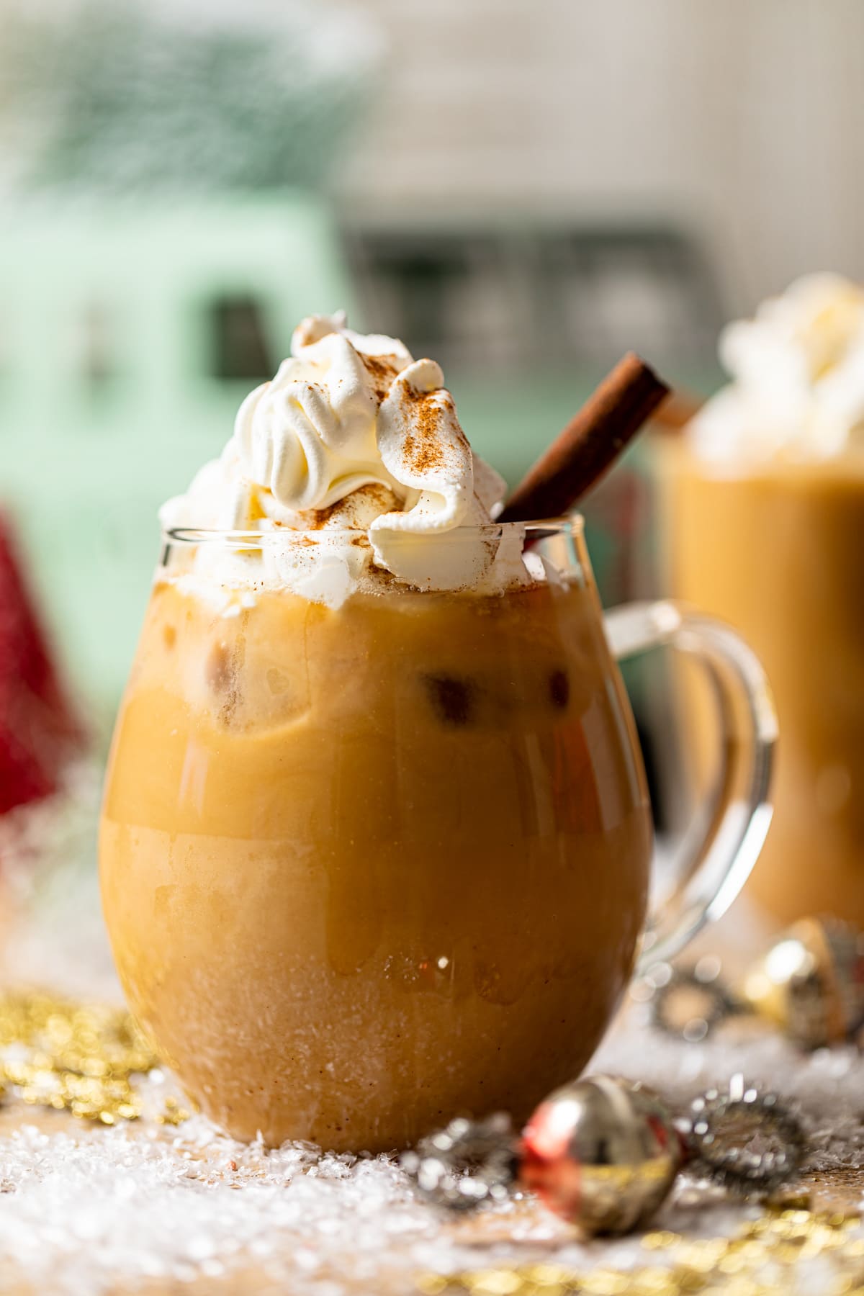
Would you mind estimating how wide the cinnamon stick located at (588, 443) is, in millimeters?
11 mm

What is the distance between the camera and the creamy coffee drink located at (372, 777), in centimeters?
39.9 cm

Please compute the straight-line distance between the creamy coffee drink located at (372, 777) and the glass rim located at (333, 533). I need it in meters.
0.043 m

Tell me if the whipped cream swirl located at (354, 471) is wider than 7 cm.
no

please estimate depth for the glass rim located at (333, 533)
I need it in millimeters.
403 mm

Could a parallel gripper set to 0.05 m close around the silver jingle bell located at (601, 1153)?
yes

